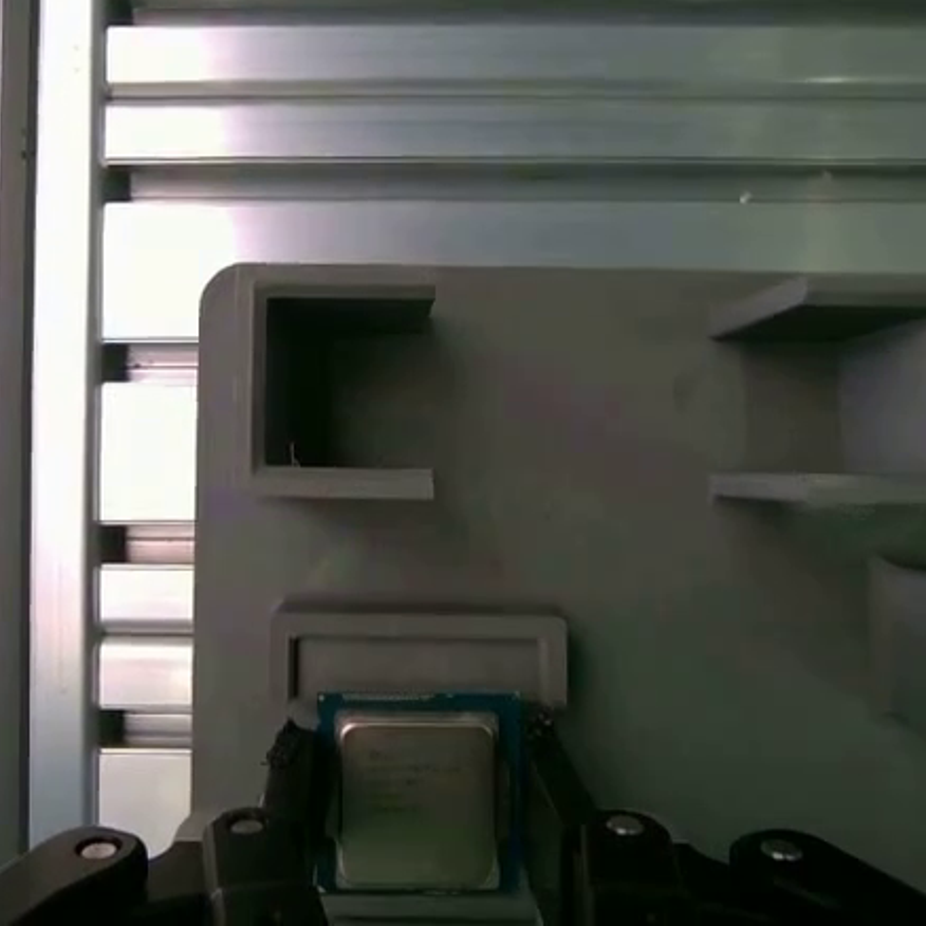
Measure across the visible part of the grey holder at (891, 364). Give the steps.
Real size: about 3.7 cm
Edge pixels: (857, 280), (857, 504)
Apparent size = 504 - 280 = 224 px
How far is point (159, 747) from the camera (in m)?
0.182
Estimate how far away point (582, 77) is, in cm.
18.5
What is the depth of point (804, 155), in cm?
18.4
